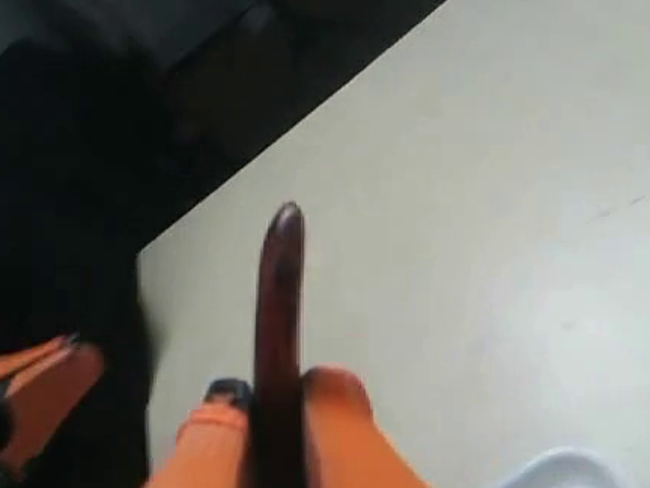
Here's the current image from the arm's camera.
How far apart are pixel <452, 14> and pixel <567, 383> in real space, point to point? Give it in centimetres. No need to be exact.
45
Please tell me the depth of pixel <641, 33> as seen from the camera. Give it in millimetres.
562
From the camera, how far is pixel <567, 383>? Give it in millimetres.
429
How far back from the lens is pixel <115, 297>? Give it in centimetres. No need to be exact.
80
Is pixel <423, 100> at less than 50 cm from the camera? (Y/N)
N
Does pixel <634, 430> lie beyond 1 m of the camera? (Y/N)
N
